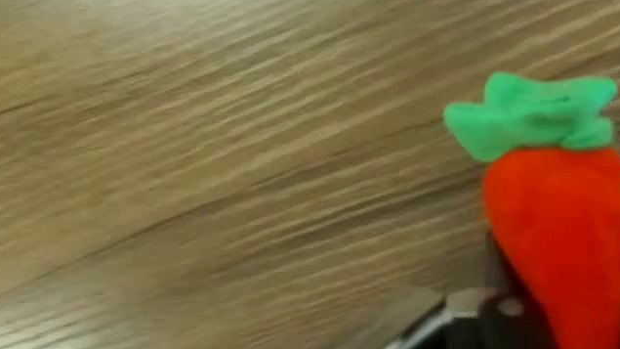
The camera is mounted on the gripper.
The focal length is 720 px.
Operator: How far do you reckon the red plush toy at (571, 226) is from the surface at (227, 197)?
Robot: The distance separating the red plush toy at (571, 226) and the surface at (227, 197) is roughly 5.0in.
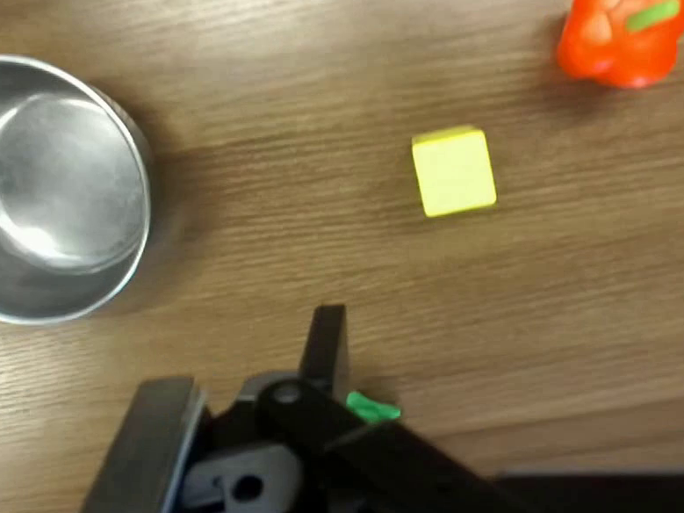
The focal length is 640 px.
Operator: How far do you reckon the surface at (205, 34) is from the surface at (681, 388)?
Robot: The distance separating the surface at (205, 34) and the surface at (681, 388) is roughly 11.9in.
